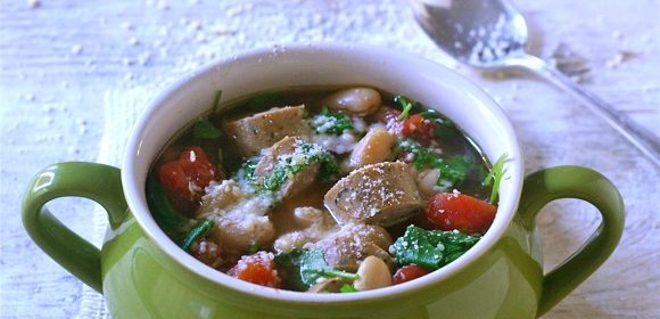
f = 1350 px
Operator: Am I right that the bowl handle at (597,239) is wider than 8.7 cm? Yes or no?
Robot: No.
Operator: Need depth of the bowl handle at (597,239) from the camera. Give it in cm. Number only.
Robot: 39.0
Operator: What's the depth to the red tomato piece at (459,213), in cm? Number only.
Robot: 38.6
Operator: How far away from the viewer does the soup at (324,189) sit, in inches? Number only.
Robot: 16.0
